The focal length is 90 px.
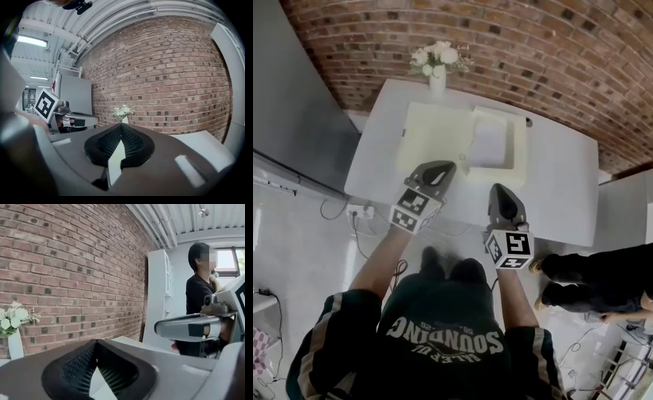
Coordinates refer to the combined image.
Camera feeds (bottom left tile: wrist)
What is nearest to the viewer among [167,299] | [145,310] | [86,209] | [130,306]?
[86,209]

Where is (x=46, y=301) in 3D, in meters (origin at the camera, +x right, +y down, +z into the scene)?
(-0.421, 0.001, 0.419)

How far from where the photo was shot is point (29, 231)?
27.5 cm

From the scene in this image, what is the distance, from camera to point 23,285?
30.9 cm

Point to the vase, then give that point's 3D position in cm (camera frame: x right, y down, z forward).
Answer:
(16,346), at (-48.8, 23.6, 25.7)

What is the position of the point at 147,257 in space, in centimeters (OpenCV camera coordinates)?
(46.1, -76.6, 159.5)

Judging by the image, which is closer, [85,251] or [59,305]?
[59,305]

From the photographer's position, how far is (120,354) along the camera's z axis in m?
0.074

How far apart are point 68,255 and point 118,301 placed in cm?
62.8

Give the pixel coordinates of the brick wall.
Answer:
(36,243)

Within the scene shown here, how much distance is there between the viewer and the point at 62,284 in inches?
19.37

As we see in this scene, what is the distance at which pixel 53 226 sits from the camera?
382 millimetres

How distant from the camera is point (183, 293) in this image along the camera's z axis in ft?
7.105

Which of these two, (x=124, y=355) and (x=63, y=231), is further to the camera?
(x=63, y=231)

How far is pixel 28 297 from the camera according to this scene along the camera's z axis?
1.105ft

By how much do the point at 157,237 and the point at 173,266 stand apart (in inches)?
32.30

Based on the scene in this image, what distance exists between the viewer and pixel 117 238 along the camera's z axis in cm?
90.7

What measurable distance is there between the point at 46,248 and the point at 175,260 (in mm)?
2683

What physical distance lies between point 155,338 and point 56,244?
1.576 m
